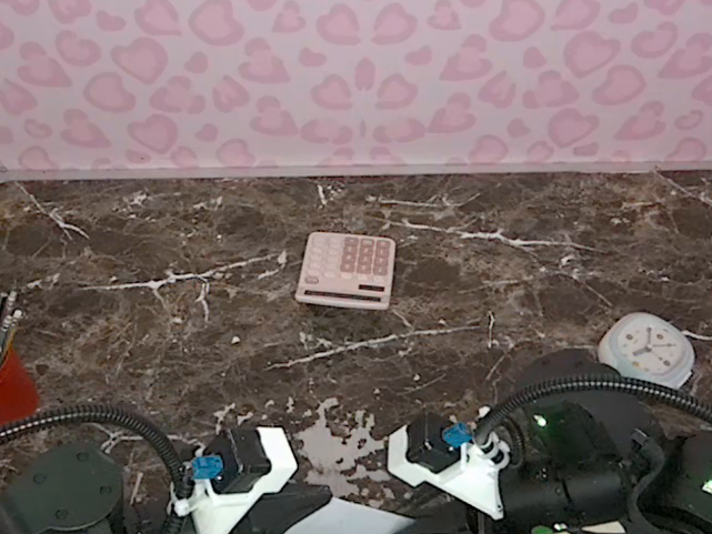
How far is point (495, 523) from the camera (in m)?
0.600
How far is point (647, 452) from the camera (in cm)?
55.3
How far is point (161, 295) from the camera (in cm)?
109.7
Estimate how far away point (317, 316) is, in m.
1.068
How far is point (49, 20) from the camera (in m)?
1.076
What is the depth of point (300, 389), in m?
1.002
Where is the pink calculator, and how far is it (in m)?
(344, 271), 1.093 m
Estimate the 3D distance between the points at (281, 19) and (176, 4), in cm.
13.6
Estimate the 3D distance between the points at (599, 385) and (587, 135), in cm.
76.8
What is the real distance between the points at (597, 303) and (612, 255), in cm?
8.9
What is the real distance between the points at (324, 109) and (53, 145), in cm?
41.1
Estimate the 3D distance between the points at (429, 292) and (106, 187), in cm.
50.0
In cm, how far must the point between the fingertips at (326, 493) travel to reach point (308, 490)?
2.3
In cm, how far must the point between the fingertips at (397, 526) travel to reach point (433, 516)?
5.7
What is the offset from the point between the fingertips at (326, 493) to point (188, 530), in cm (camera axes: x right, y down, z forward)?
-9.0, 0.3, -7.0
